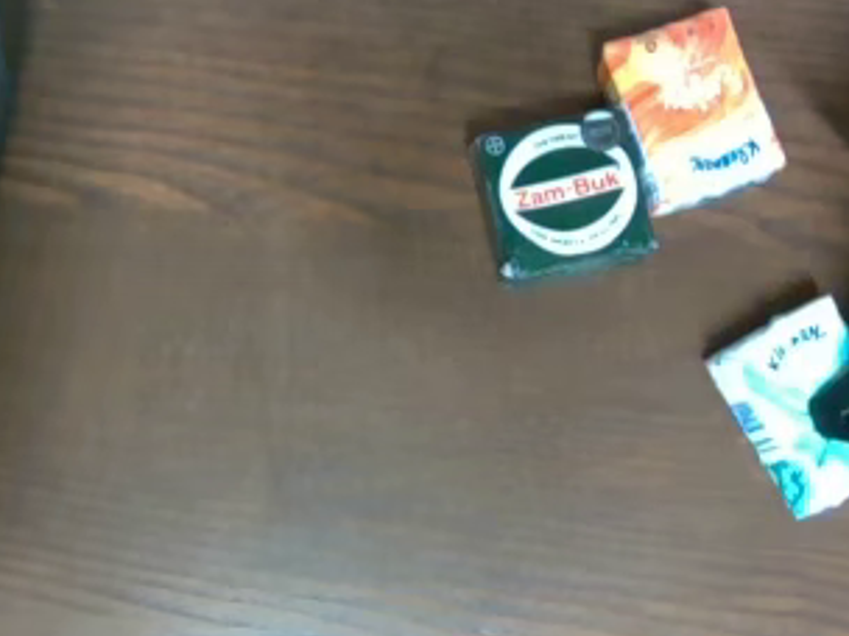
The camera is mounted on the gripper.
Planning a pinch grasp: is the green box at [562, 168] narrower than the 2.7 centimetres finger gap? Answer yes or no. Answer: no
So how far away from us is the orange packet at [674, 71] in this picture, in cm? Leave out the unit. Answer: 37.2
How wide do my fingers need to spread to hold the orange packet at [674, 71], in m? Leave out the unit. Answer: 0.049
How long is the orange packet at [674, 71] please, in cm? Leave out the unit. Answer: 7.5
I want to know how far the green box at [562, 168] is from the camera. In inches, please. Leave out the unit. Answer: 14.7
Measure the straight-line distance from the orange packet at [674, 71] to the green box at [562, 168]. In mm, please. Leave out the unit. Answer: 61
